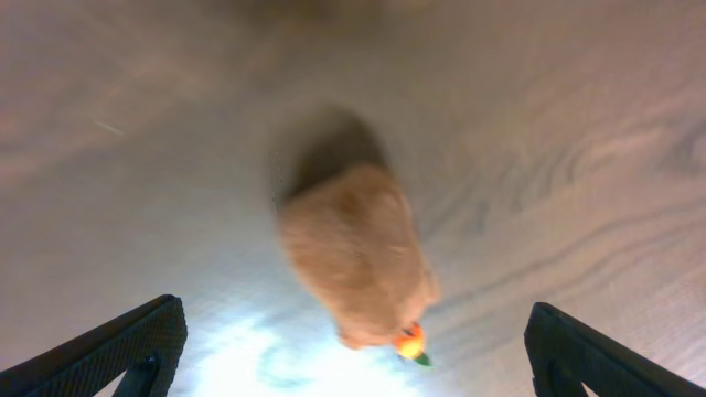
Q1. Looking at this photo, what's the depth of pixel (699, 203)? Measure in cm. Tell me briefly.
A1. I'd say 30.4 cm.

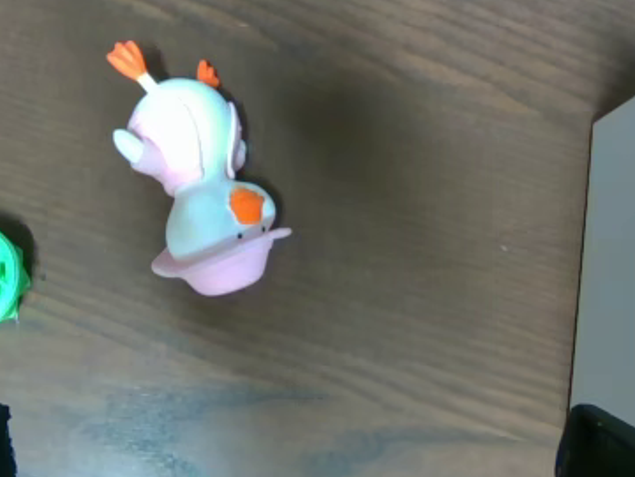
Q2. Looking at this photo, what's the depth of pixel (196, 50)? Measure in cm. Tell me briefly.
A2. I'd say 32.0 cm.

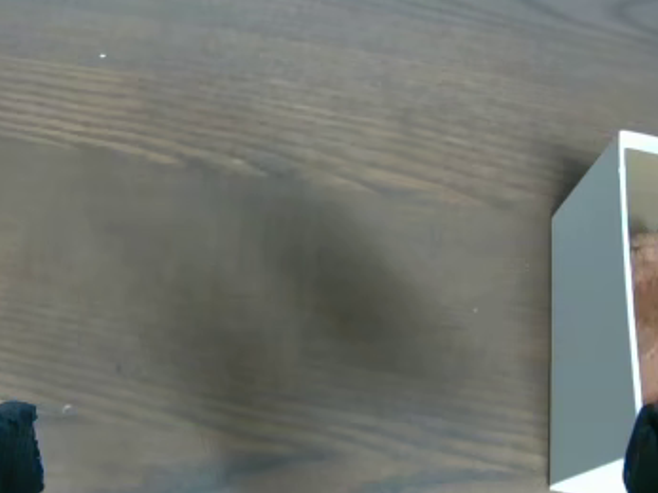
Q3. Looking at this photo, what's the depth of pixel (537, 198)? Measure in cm. Tell me briefly.
A3. I'd say 45.4 cm.

